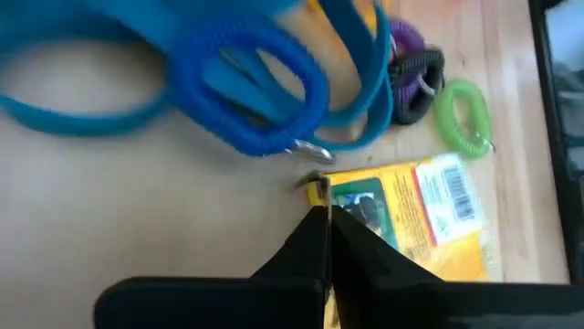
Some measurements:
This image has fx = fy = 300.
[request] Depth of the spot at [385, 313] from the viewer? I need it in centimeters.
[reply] It's about 5.2 centimeters away.
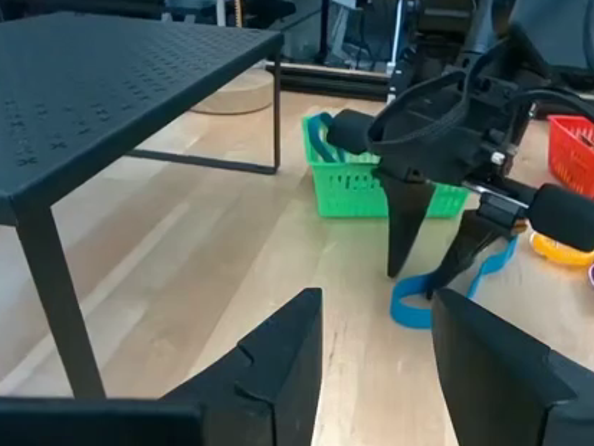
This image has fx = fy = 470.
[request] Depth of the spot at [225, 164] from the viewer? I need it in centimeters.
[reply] It's about 59.2 centimeters away.
